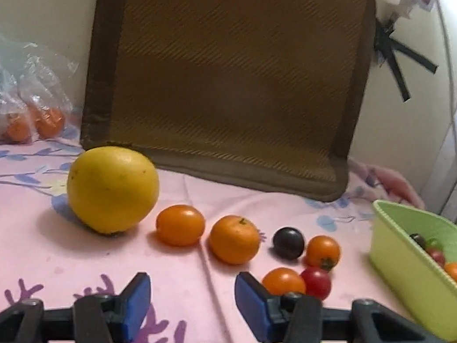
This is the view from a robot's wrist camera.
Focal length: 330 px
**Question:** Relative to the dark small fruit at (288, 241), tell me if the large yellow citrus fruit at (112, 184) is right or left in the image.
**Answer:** Left.

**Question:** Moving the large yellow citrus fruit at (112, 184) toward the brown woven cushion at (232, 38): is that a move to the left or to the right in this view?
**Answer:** Right.

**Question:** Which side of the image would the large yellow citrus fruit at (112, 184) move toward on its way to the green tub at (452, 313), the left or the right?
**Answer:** Right.

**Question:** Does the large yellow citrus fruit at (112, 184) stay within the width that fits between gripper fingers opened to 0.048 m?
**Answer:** Nope.

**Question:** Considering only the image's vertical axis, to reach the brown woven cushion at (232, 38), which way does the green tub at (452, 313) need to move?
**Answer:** Up.

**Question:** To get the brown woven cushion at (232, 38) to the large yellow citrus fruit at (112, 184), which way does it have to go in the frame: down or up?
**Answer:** Down.

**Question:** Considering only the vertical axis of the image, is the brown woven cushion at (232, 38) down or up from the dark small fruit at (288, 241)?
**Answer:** Up.

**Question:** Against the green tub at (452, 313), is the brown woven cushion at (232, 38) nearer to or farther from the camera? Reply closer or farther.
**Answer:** Farther.

